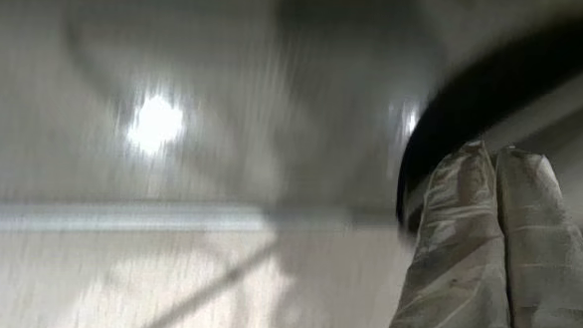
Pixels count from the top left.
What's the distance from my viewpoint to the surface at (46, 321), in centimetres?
Approximately 34.7 centimetres.

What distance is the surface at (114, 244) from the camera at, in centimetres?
35.7 centimetres or so.

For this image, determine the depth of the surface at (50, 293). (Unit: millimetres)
I'd estimate 350 millimetres.

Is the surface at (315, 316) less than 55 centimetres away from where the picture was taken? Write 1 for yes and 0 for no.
1

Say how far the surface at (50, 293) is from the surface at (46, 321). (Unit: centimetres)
~1.4 centimetres

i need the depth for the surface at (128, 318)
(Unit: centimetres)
The surface at (128, 318) sits about 35.0 centimetres away.

